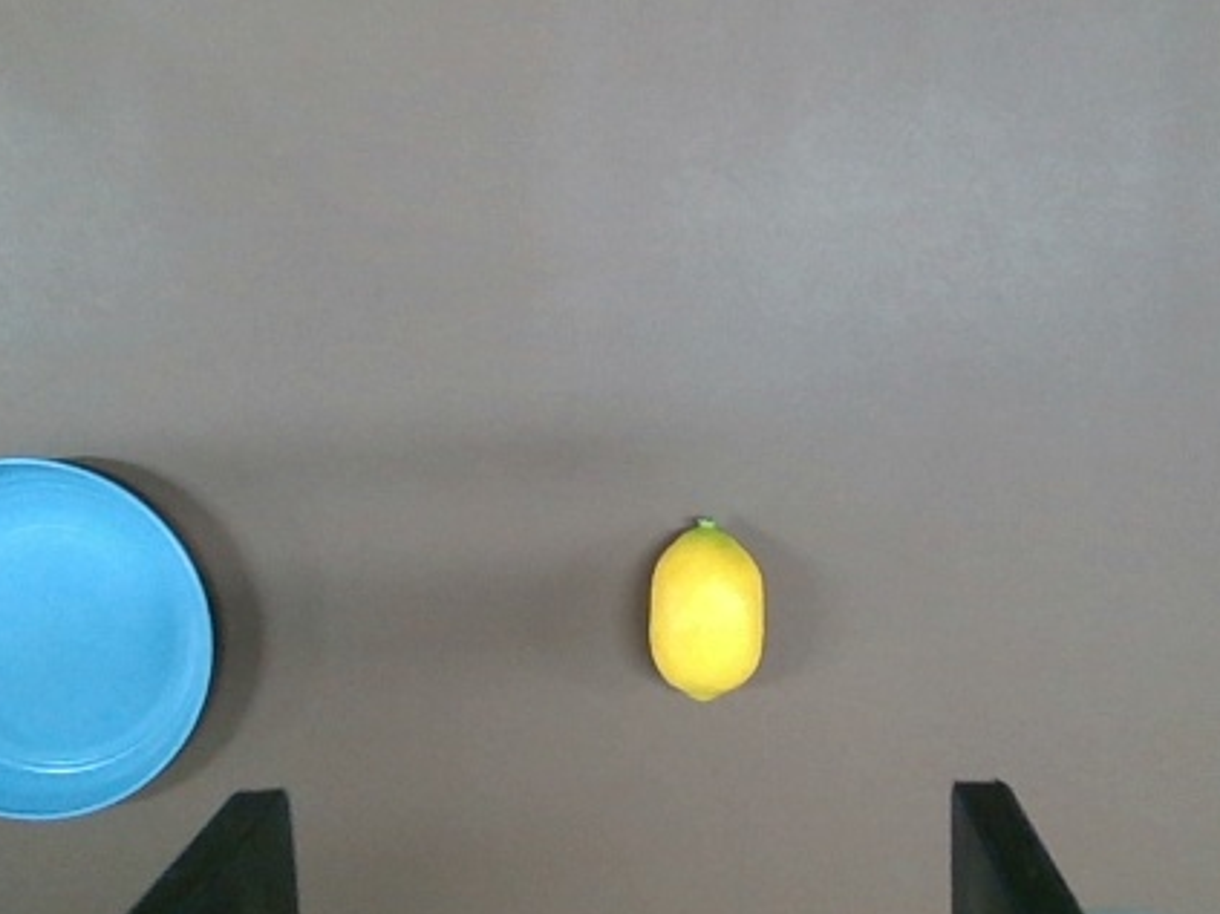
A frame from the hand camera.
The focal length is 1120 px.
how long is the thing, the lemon 9.0cm
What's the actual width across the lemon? 5.7cm
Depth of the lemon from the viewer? 55.7cm
